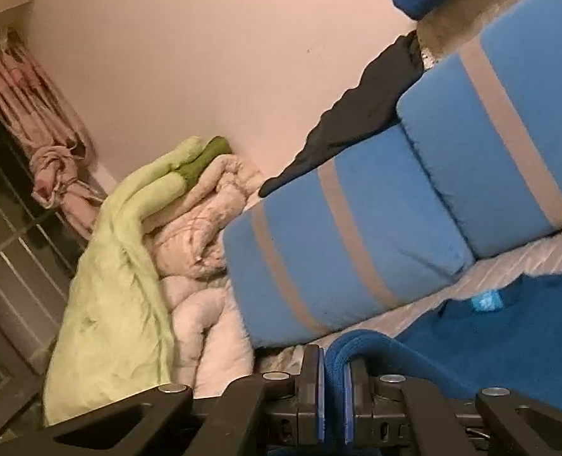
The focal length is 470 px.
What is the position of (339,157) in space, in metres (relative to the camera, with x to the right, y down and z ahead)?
(0.108, -0.133, 0.889)

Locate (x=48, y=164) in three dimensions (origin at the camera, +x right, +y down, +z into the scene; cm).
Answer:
(-91.1, -25.1, 169.5)

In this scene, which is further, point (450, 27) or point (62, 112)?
point (62, 112)

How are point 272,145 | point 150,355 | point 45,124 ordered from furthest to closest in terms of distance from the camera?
point 45,124 → point 272,145 → point 150,355

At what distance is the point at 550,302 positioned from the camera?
0.503 m

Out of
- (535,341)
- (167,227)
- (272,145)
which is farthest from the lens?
(272,145)

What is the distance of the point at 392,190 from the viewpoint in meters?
0.817

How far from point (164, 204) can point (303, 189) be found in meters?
0.416

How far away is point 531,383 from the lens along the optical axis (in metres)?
0.412

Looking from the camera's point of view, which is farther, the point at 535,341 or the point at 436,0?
the point at 436,0

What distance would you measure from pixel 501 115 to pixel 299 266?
19.88 inches

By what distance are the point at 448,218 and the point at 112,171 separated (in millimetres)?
1507

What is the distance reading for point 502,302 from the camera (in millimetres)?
596

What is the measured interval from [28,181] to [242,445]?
236.9 cm

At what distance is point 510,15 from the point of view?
591mm

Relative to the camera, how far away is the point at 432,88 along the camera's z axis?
28.26 inches

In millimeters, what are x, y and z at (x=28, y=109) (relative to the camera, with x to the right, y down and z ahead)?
(-1057, -492, 1734)

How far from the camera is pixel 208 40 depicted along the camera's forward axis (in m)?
1.288

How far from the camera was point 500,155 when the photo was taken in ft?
2.124

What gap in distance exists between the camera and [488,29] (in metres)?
0.627

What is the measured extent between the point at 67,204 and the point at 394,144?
53.48 inches

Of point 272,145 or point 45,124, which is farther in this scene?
point 45,124

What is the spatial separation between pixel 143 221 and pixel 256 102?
1.508ft
